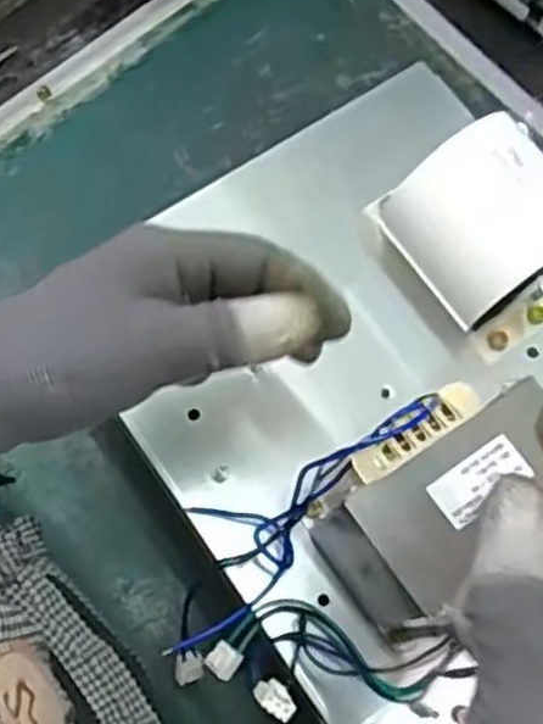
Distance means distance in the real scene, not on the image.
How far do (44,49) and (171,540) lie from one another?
0.366 m

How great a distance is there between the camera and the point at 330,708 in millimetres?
381

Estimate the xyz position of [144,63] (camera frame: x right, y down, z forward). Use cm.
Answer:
(-9.4, -21.2, 62.1)

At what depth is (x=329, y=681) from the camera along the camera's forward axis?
0.381 m

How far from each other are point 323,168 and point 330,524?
206mm

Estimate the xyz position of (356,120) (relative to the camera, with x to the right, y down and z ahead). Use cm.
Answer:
(4.6, -13.5, 49.7)

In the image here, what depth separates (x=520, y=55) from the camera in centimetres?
68.8

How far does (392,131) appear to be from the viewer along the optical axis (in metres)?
0.508

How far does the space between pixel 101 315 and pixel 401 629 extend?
0.218 metres

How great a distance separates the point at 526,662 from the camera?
7.45 inches

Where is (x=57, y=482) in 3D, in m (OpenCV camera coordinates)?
(-0.134, 0.076, 0.513)

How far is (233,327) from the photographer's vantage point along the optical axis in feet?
0.944

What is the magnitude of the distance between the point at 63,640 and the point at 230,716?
0.145m

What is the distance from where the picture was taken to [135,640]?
0.490 m

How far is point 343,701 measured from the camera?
38.1 centimetres

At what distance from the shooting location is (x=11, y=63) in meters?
0.610
